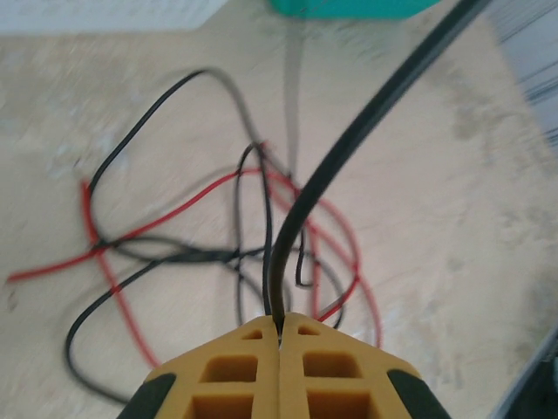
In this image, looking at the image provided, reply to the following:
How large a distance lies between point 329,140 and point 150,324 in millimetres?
195

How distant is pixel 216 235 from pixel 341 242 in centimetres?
10.1

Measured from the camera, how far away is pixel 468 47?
1.498 feet

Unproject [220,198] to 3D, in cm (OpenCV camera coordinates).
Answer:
(-3.7, -0.6, 22.7)

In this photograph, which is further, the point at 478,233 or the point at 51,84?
the point at 478,233

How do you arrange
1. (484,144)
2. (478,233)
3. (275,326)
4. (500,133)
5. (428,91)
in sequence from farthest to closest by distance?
1. (500,133)
2. (484,144)
3. (428,91)
4. (478,233)
5. (275,326)

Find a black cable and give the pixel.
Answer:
[347,147]

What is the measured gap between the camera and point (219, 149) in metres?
0.236

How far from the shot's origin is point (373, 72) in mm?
342

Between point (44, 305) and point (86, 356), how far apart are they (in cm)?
3.3

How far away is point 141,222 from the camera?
0.655 feet

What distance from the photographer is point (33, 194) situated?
17.8 centimetres

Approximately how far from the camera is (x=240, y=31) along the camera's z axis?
27.4cm

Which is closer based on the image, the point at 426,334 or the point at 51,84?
the point at 51,84

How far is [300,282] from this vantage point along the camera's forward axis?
9.30 inches

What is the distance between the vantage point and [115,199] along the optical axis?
7.72 inches

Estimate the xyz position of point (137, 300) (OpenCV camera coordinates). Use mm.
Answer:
(-77, 52, 187)

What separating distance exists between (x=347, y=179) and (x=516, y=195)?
0.876ft
